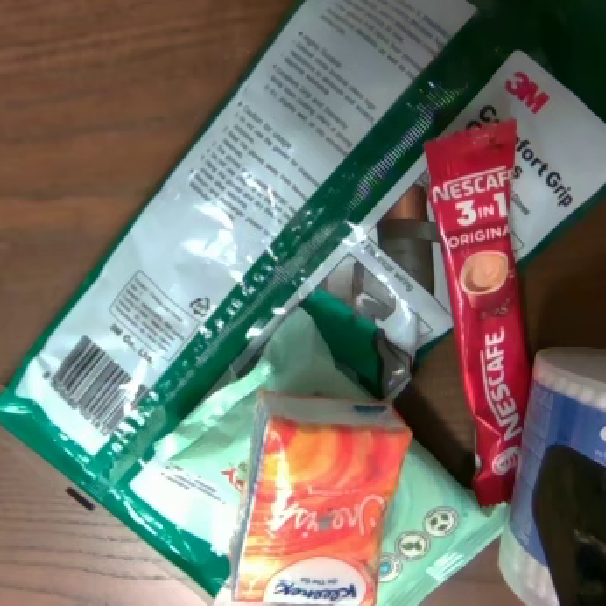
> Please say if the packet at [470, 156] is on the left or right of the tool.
Pretty sure it's right.
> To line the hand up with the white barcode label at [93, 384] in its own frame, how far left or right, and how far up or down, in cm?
Shift 6.5 centimeters left and 6.9 centimeters down.
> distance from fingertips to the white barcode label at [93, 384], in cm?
Distance is 16.5 centimeters.
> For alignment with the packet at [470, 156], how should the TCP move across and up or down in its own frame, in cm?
The gripper should go 7.7 centimeters right and 3.2 centimeters up.
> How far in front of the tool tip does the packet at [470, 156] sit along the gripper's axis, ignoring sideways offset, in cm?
12.2 centimeters along the approach axis.
